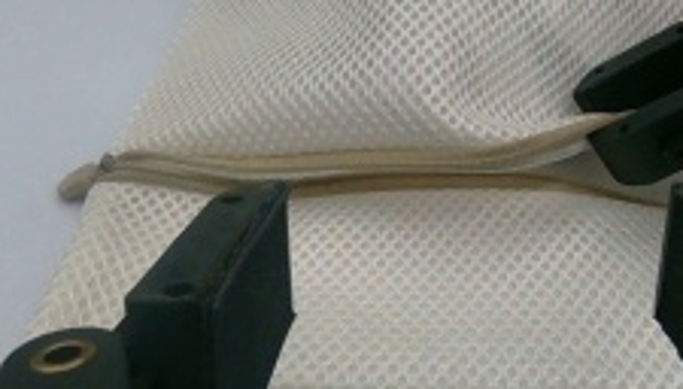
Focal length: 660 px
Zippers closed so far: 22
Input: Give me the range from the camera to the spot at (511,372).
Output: 16.6 centimeters
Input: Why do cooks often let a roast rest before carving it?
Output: Resting helps the meat keep more of its juices when it is cut.
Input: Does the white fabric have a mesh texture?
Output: Yes, it does.
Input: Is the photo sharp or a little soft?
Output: A little soft.
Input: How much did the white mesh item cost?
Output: The photo can't tell me what the mesh item cost.
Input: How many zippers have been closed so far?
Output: 22 zippers
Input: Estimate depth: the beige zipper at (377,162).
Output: 20.0 centimeters
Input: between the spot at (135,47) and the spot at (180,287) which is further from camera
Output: The spot at (135,47)
